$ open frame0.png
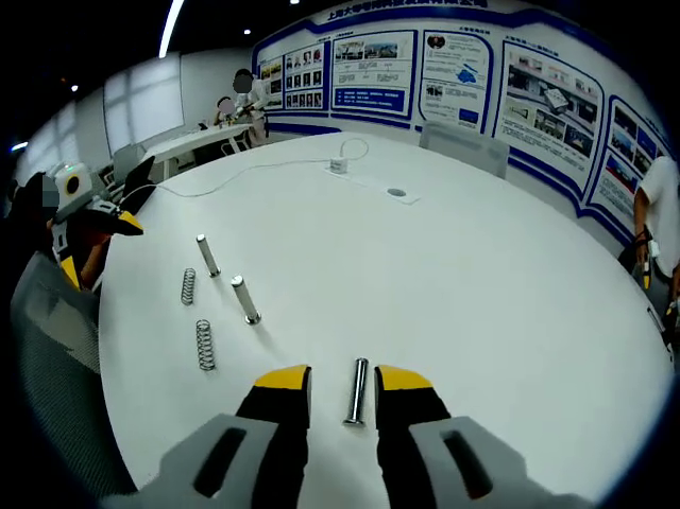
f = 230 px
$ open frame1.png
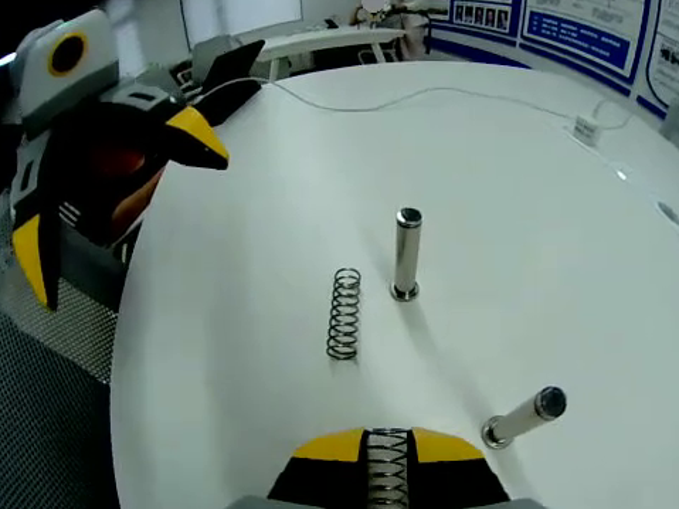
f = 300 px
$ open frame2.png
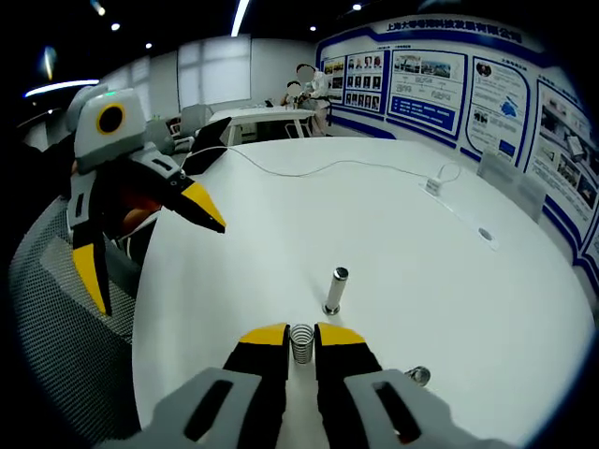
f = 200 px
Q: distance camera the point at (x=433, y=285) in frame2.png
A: Relative to the camera, the point at (x=433, y=285) in frame2.png sits at a depth of 20.1 centimetres.
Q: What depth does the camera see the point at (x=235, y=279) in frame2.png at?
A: Relative to the camera, the point at (x=235, y=279) in frame2.png sits at a depth of 20.5 centimetres.
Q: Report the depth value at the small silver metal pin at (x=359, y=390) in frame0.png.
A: The z-distance from the camera to the small silver metal pin at (x=359, y=390) in frame0.png is 15.3 centimetres.
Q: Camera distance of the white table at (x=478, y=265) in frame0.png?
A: The depth of the white table at (x=478, y=265) in frame0.png is 28.9 centimetres.
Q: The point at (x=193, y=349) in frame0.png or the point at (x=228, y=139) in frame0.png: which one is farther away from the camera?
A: Out of the point at (x=193, y=349) in frame0.png and the point at (x=228, y=139) in frame0.png, the one further from the camera is the point at (x=228, y=139) in frame0.png.
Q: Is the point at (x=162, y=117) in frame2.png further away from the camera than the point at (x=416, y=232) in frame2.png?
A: yes
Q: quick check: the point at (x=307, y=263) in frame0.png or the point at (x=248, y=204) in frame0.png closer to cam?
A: Measured from the camera, the closer of the point at (x=307, y=263) in frame0.png and the point at (x=248, y=204) in frame0.png is the point at (x=307, y=263) in frame0.png.
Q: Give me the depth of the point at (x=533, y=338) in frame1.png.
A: The point at (x=533, y=338) in frame1.png sits 13.9 centimetres from the camera.
